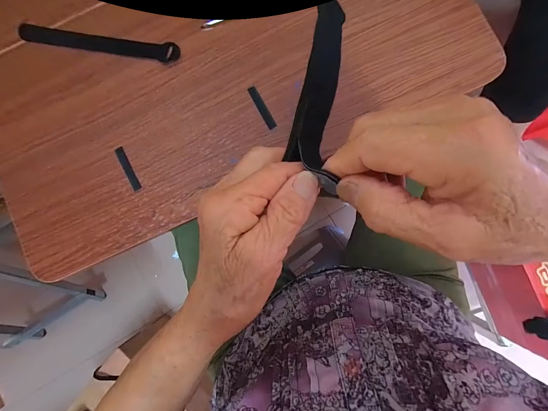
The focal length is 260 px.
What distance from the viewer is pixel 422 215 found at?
11.4 centimetres

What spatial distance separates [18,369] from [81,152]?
0.976 m

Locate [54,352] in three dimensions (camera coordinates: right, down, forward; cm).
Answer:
(-76.2, 51.3, 90.7)

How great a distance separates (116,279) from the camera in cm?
93.8

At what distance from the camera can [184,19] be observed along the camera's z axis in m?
0.312

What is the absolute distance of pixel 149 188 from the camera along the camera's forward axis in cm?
29.6

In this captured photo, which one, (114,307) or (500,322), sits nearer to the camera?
(500,322)

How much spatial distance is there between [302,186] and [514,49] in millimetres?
682

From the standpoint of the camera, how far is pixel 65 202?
30.0 centimetres

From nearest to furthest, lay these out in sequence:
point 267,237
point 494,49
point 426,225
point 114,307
1. point 426,225
2. point 267,237
3. point 494,49
4. point 114,307

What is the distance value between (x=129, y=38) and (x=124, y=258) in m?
0.831

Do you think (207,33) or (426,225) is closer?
(426,225)

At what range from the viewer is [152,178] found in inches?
11.69

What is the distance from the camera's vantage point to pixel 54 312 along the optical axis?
2.778ft

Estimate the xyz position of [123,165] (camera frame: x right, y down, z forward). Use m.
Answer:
(-0.174, -0.046, 0.301)

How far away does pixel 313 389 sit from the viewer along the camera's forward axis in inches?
7.61

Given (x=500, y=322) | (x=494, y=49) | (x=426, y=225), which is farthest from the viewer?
(x=500, y=322)

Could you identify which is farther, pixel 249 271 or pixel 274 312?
pixel 274 312

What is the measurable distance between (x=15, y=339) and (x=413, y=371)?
3.476 feet

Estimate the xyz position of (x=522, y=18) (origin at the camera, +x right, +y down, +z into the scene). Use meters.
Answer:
(0.477, -0.359, 0.500)

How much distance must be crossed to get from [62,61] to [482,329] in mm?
915

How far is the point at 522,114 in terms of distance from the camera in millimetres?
587

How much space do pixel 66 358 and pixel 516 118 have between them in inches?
61.57
